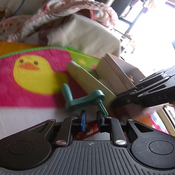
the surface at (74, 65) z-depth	21 cm
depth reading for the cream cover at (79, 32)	31 cm
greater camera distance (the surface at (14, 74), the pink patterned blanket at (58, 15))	the pink patterned blanket at (58, 15)
